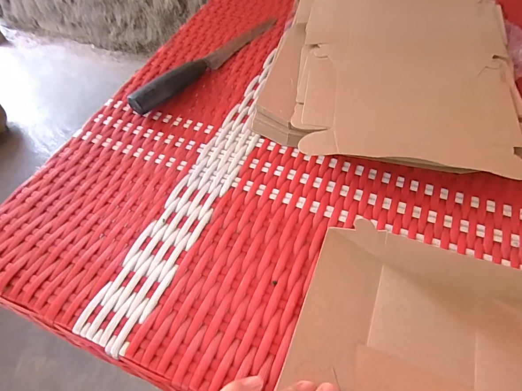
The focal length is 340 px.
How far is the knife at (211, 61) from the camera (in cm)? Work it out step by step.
Opposite edges: (131, 108), (272, 18)
True size parallel to the image plane: about 21.2 cm
Size in pixels = sqrt((272 - 131)^2 + (108 - 18)^2) = 167 px
Distance = focal length * true size / size in pixels = 340 * 21.2 / 167 = 43.2 cm
